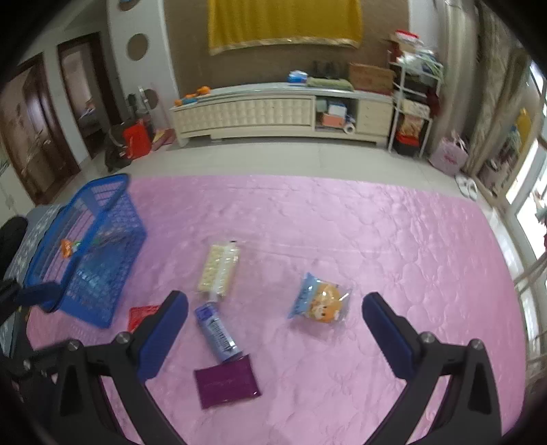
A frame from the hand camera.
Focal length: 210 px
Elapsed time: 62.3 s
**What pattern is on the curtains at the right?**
Vertical folds

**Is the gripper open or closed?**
The gripper is open.

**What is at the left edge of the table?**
A blue plastic basket

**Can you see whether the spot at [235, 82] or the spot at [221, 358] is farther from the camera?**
spot at [235, 82]

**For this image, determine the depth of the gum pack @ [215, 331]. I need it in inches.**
8.7

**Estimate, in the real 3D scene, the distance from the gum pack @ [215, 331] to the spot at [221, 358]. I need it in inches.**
1.3

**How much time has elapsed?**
62.3 s

